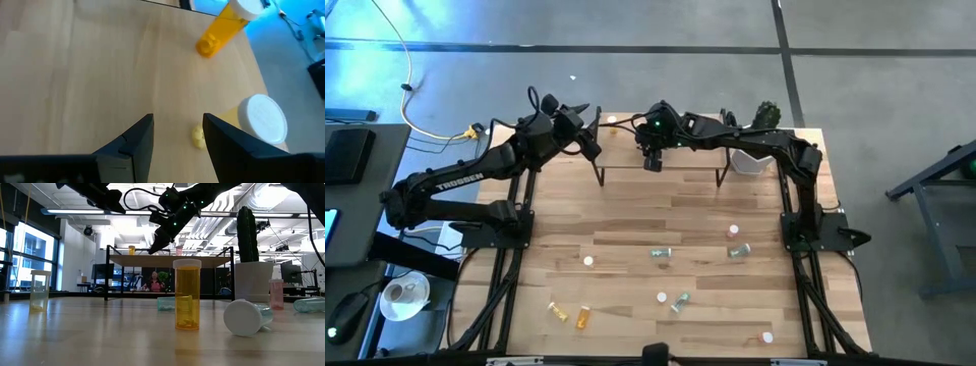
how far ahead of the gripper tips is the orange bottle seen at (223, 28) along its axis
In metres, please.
0.056 m

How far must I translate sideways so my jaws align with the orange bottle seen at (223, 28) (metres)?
0.039 m to the right

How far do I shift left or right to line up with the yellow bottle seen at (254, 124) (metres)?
0.032 m to the right

